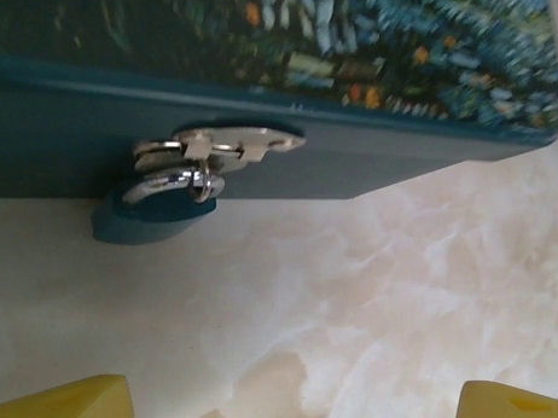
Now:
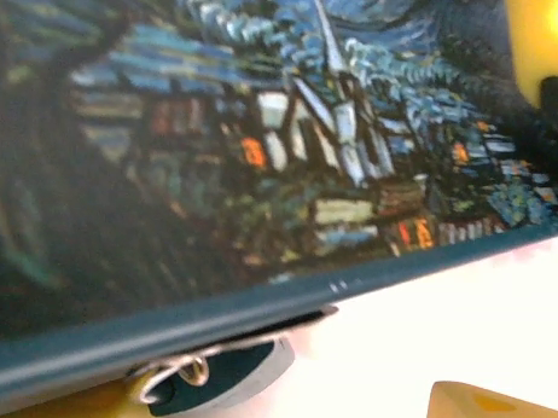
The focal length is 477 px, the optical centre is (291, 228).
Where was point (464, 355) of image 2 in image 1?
[494, 187]
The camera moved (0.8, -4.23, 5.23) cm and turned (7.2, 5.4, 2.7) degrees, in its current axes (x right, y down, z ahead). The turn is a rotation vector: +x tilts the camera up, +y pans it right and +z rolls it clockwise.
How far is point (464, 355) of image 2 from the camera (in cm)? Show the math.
Match in image 1: (494, 187)
Lens distortion: small
Corrected for the turn = (494, 187) rotated by (-7.2, -5.4, -2.7) degrees = (441, 239)
Shift in y = 239 − 355 = -116 px
Pixels from centre = 239 − 228 = 11 px
Depth = (focal length × move down − pixels from centre × move ahead) ÷ shift = (477 × (-4.23) − 11 × 5.23) ÷ (-116) = (-2017.71 − 57.53) ÷ (-116) = -2075.24 ÷ (-116) = 17.9 cm
